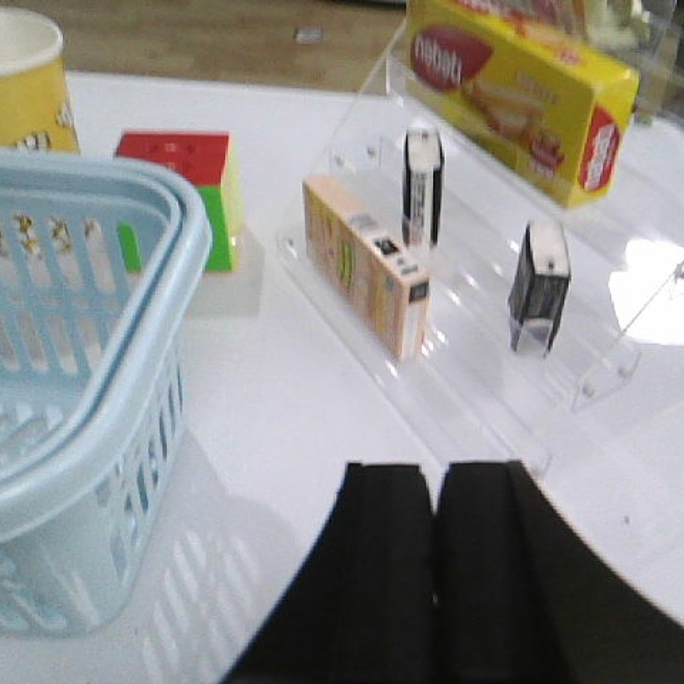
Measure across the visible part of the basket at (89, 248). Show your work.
Real span ≈ 24.9 cm
Edge pixels: (90, 160), (90, 630)
Span in the image = 630 - 160 = 470 px
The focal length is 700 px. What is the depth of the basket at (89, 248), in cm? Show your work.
Depth = focal length * real span / span in the image = 700 * 24.9 / 470 = 37.1 cm
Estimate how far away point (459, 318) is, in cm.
59.0
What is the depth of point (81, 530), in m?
0.30
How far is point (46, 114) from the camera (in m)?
0.52
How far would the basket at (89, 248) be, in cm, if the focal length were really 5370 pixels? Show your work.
Depth = focal length * real span / span in the image = 5370 * 24.9 / 470 = 284.5 cm
